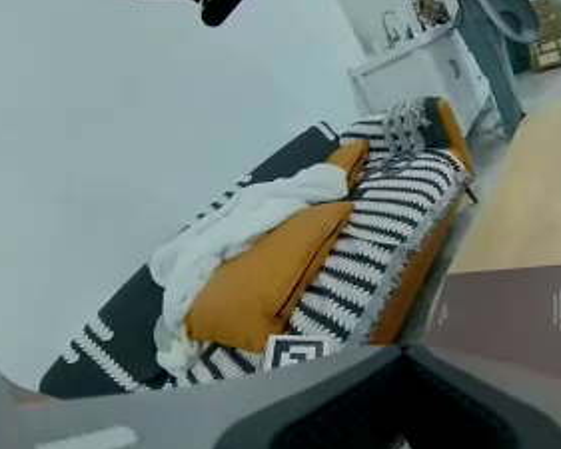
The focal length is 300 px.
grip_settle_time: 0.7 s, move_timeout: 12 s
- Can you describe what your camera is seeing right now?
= A tilted view shows a sofa with a black-and-white patterned cover, mustard-orange cushions and a white throw against a pale wall, with a light wooden surface on the right and dark and grey gripper parts along the bottom.
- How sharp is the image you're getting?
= Somewhat soft and low-resolution.
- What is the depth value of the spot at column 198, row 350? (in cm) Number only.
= 87.1
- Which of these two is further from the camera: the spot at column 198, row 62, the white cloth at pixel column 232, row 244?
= spot at column 198, row 62
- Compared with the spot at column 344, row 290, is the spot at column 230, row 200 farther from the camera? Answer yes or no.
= yes
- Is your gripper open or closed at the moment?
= I can't tell for sure, because the gripper's fingers aren't clearly visible in this view.
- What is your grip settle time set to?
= The grip settle time is 0.7 s.
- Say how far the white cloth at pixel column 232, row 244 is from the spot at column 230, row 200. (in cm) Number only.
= 23.1
